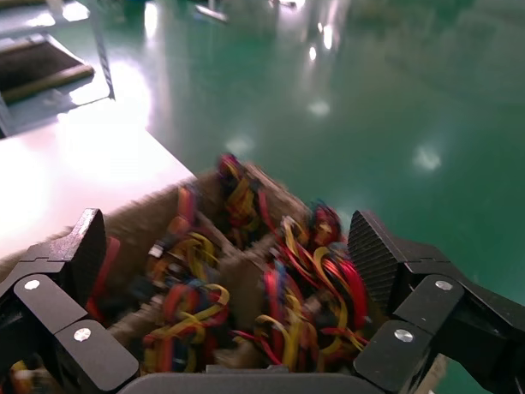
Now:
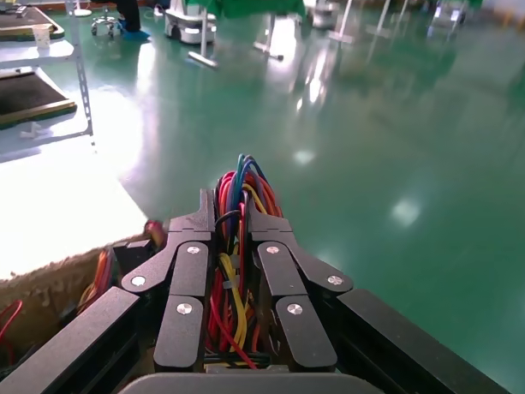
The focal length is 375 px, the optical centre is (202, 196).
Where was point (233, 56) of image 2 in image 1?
[242, 7]
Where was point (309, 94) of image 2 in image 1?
[323, 41]
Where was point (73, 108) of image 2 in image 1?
[90, 72]
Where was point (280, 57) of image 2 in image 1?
[292, 4]
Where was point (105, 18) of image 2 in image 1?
out of view
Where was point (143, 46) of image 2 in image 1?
[148, 5]
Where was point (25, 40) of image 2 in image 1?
[35, 5]
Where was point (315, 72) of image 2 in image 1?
[328, 17]
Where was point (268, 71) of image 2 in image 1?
[280, 20]
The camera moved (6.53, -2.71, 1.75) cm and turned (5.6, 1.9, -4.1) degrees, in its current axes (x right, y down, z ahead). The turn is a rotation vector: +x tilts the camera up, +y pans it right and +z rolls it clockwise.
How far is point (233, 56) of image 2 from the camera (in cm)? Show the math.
Same point in image 1: (242, 7)
Lens distortion: small
Corrected for the turn = (242, 7) rotated by (-5.6, -1.9, 4.1) degrees = (240, 54)
Shift in x = 240 - 233 = 7 px, too small to triangulate
Depth ~ 393.6 cm
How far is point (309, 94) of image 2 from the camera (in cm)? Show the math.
Same point in image 1: (323, 41)
Lens distortion: small
Corrected for the turn = (323, 41) rotated by (-5.6, -1.9, 4.1) degrees = (315, 92)
Shift in x = 315 - 309 = 6 px, too small to triangulate
Depth ~ 318.2 cm
